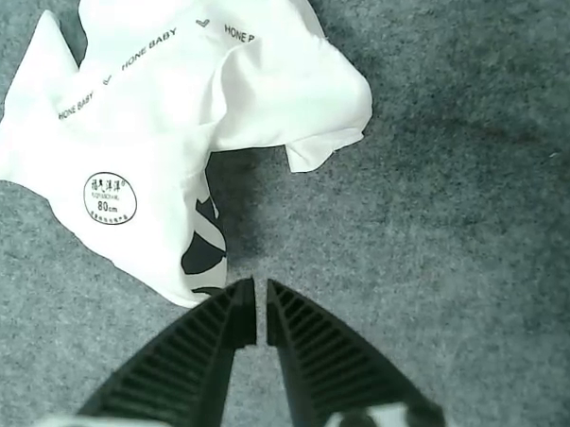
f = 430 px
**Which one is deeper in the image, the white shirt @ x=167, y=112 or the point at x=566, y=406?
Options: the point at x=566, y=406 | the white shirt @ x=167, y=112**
the point at x=566, y=406

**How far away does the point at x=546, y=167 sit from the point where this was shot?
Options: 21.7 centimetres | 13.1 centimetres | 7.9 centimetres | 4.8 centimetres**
21.7 centimetres

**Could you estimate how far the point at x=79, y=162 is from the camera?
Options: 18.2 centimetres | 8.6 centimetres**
18.2 centimetres

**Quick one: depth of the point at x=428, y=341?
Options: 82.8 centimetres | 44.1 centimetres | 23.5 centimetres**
23.5 centimetres

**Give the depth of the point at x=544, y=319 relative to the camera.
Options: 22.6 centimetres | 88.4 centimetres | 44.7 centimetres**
22.6 centimetres

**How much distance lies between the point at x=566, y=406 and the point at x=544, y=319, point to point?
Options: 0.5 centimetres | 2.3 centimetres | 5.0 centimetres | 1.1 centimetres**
5.0 centimetres

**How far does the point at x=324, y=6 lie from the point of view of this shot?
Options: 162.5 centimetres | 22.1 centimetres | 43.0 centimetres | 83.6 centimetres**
22.1 centimetres

